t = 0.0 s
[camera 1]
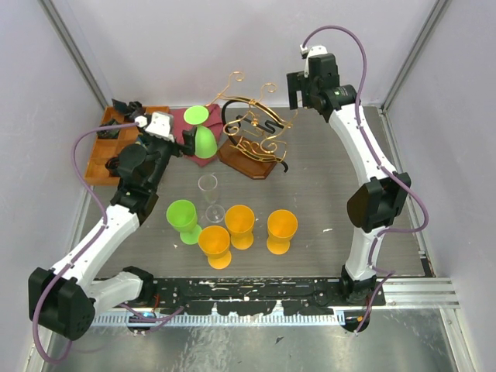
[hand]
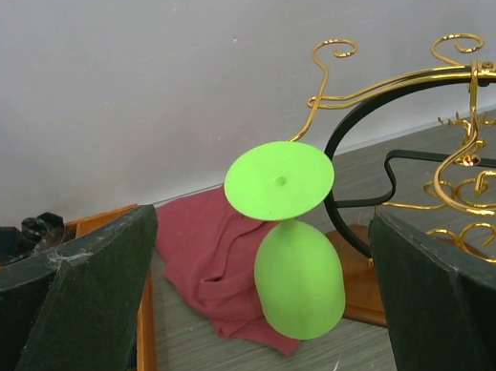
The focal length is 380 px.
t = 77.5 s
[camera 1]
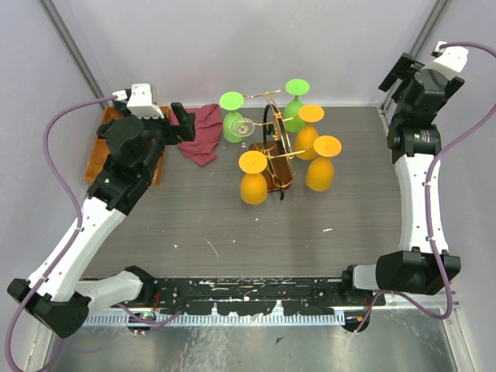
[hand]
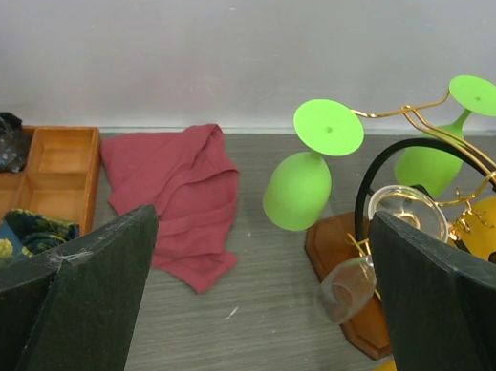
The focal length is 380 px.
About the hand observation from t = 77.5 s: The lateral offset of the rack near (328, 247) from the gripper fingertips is 9.4 cm right.
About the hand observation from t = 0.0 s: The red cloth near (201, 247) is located 38.3 cm from the end effector's fingertips.
